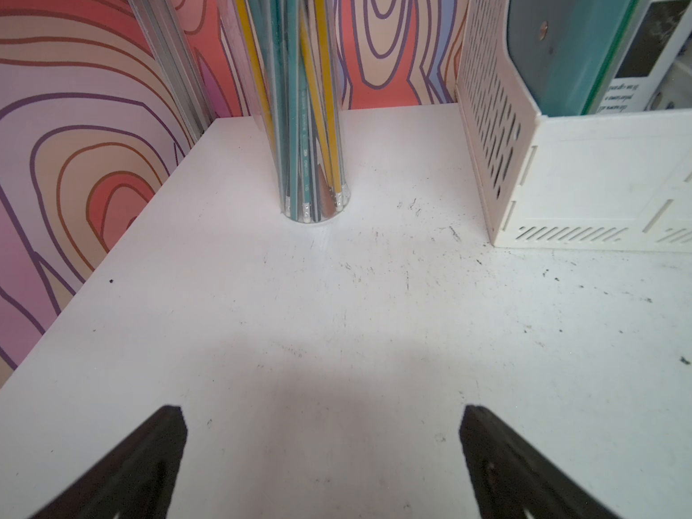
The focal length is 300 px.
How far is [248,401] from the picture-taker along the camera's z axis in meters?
0.172

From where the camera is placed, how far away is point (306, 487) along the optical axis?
14.6 cm

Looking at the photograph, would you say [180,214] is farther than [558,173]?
Yes

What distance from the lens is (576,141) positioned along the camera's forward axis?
0.546 feet

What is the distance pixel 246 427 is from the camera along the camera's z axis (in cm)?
16.4

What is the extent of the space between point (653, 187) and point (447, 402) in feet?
0.524

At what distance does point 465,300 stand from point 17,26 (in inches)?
16.11

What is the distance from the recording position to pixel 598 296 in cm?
19.8

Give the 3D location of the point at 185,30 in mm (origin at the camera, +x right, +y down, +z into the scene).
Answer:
(-215, -284, 373)

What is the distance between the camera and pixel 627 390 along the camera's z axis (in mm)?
165

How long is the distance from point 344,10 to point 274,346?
14.20 inches

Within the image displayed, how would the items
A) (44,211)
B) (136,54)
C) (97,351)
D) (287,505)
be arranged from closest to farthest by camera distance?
1. (287,505)
2. (97,351)
3. (44,211)
4. (136,54)

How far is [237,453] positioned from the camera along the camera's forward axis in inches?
6.14

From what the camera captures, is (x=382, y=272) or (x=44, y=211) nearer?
(x=382, y=272)

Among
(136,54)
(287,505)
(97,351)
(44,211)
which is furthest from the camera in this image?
(136,54)

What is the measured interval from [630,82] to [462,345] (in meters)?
0.174

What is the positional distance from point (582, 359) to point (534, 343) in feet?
0.073

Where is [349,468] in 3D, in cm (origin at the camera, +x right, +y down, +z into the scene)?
(0.1, 9.7, 15.0)

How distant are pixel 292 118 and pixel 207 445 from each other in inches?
7.71

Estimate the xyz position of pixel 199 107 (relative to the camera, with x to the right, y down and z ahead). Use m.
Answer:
(-0.217, -0.210, 0.418)

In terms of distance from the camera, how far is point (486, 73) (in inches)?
10.36

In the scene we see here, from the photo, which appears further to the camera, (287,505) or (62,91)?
(62,91)

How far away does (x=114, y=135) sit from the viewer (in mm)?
313
